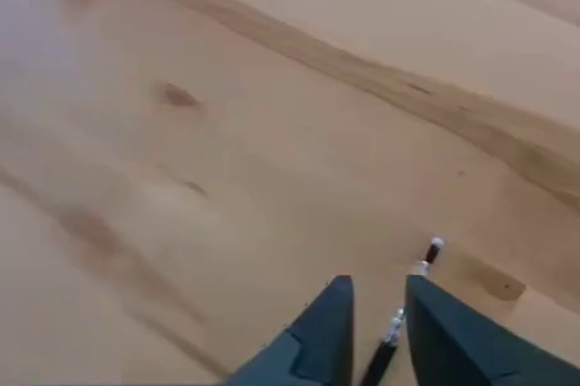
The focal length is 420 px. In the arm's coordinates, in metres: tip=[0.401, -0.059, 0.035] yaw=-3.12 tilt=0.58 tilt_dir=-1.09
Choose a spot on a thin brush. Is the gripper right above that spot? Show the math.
Thin brush: pixel (379, 367)
Going straight down, the gripper lands at: (408, 294)
Error right in the picture ≈ -0.011 m
Error up in the picture ≈ -0.026 m
Picture right, in the arm's axes = (cos(yaw), sin(yaw)) = (cos(-3.12), sin(-3.12)) = (-1.000, -0.022)
Picture up, in the arm's axes = (-sin(yaw), cos(yaw)) = (0.022, -1.000)
Move = error right * picture right + error up * picture up = -0.011 * (-1.000, -0.022) + (-0.026) * (0.022, -1.000) = (0.010, 0.026) m
Goal = tip + move = (0.401, -0.059) + (0.010, 0.026) = (0.411, -0.033) m
Length of the move = sqrt(0.010^2 + 0.026^2) = 0.028 m
Lined up (within 0.02 m)? 0.028 >= 0.02, so no
